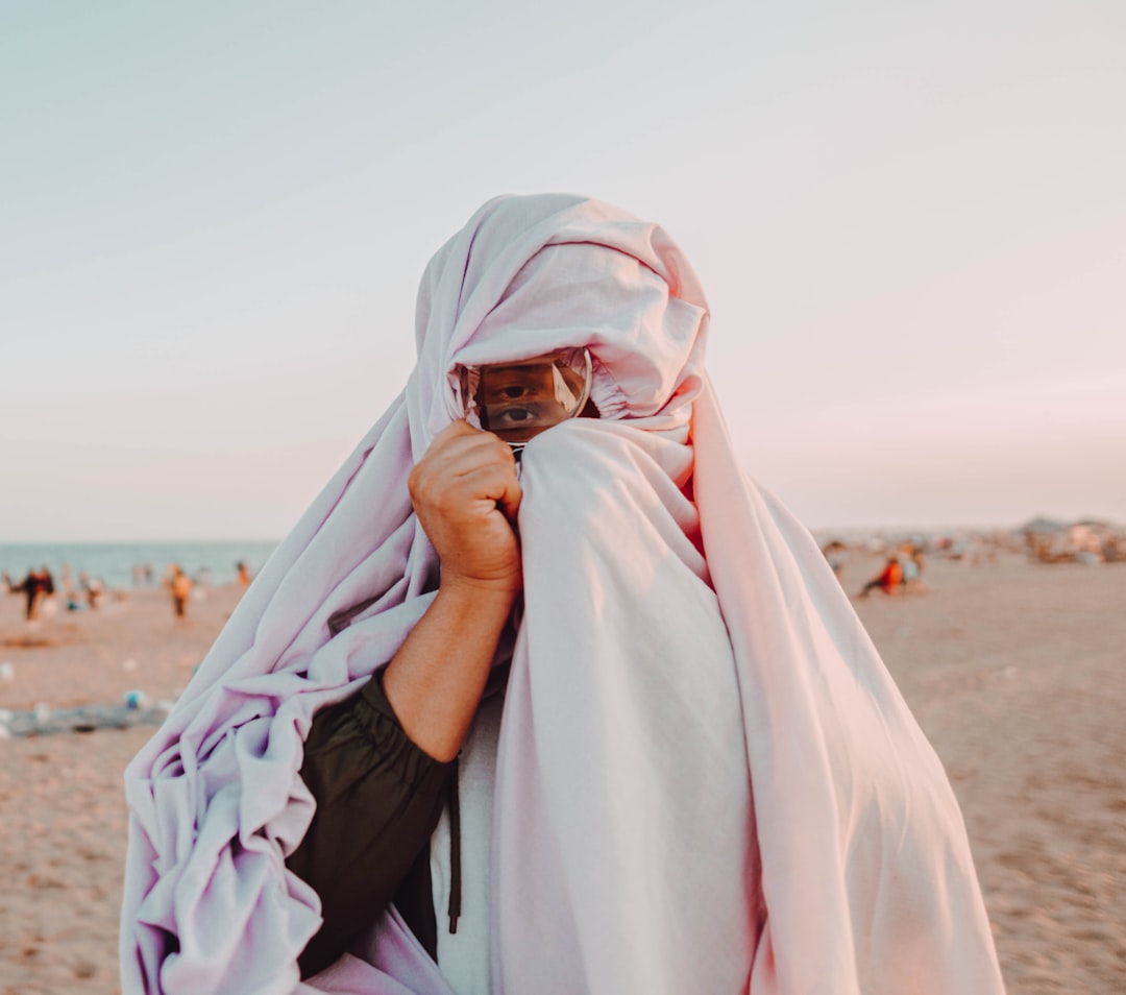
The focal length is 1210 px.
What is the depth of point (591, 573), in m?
0.867
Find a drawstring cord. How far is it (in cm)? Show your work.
Pixel: (455, 850)
Edge pixels: (455, 757), (455, 930)
Size in the image = 930 - 757 = 173 px
Real size ≈ 13.1 cm
Distance from the camera = focal length * real size / size in the image = 1210 * 13.1 / 173 = 91.6 cm
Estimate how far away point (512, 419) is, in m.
0.984
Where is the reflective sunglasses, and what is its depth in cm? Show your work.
Pixel: (525, 393)
Edge pixels: (465, 409), (590, 377)
Size in the image = sqrt((590 - 465)^2 + (409 - 377)^2) = 129 px
Real size ≈ 10.4 cm
Distance from the camera = focal length * real size / size in the image = 1210 * 10.4 / 129 = 97.6 cm
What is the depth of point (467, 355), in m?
0.935
